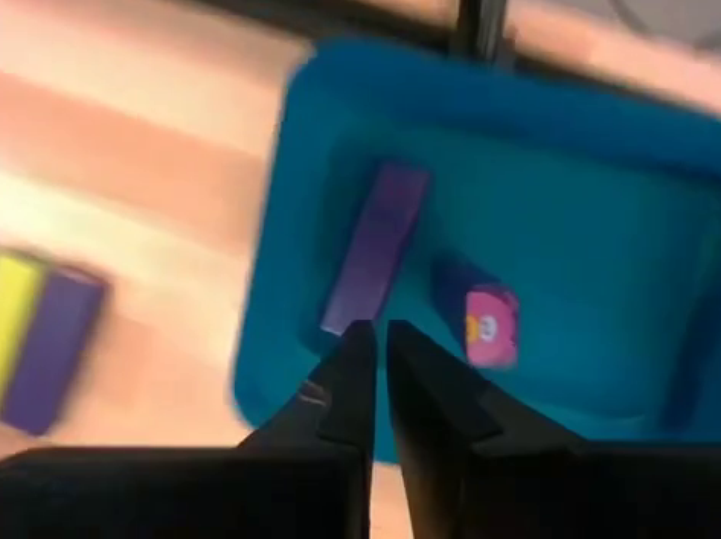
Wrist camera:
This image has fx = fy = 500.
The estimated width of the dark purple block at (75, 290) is 2.4 centimetres.
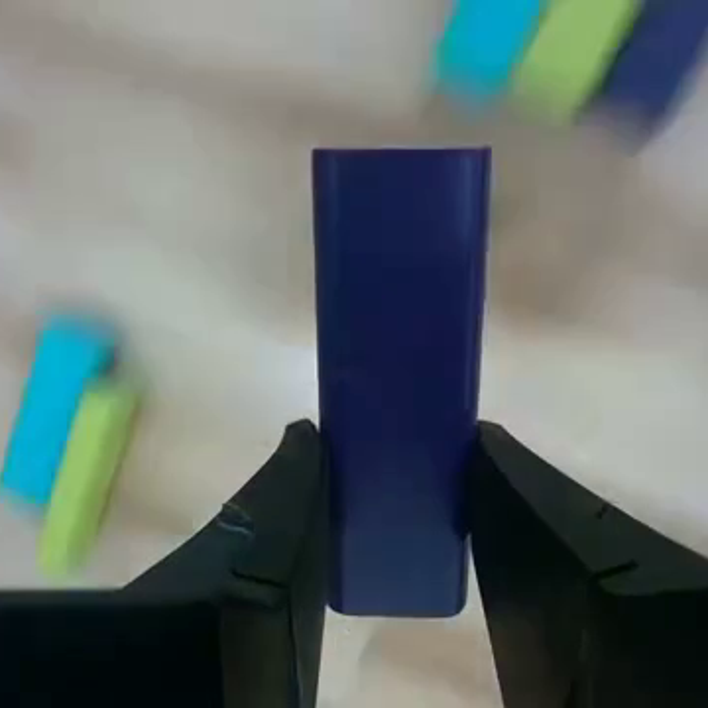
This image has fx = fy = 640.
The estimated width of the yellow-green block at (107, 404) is 1.9 centimetres.
